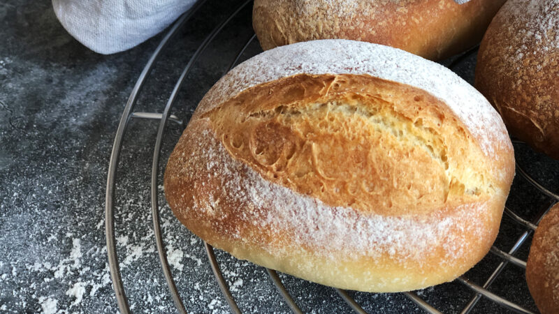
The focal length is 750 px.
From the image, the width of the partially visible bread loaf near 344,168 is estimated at 118 mm.
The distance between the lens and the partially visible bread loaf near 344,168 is 254 mm.
